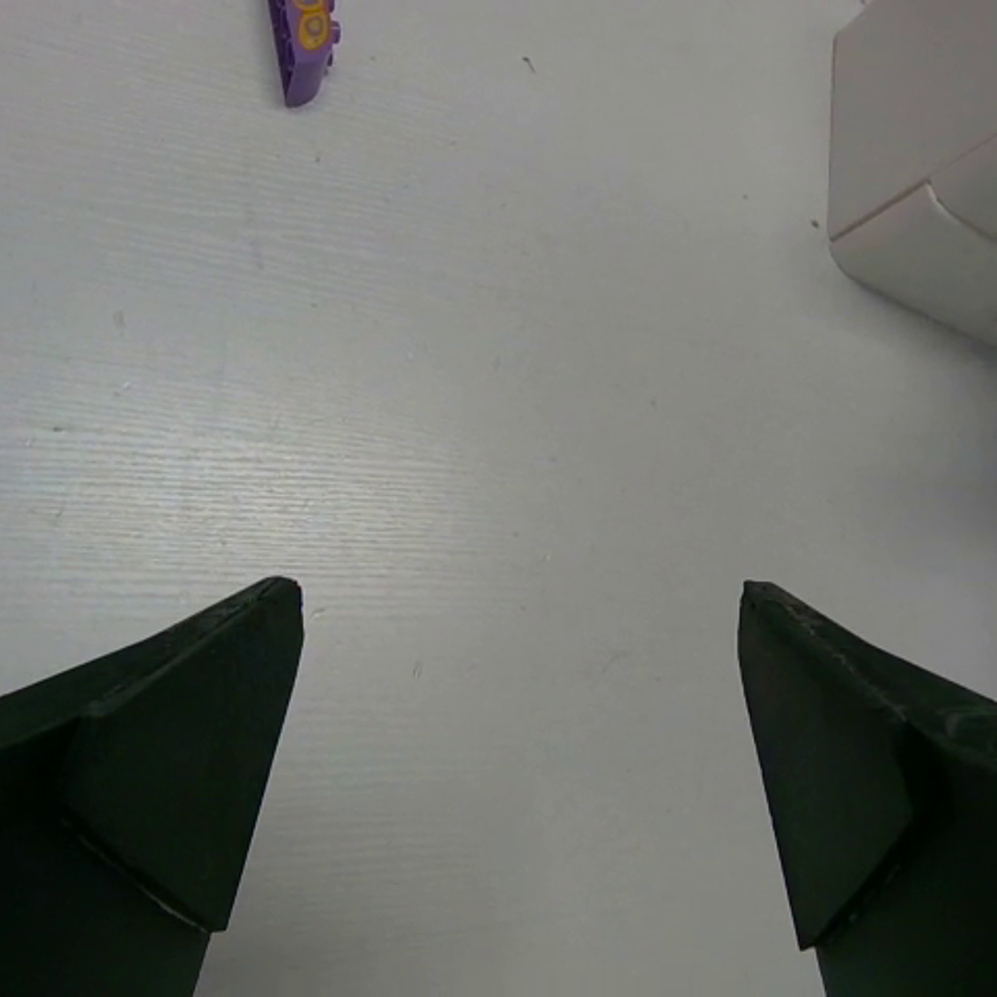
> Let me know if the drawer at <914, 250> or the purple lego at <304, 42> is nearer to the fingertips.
purple lego
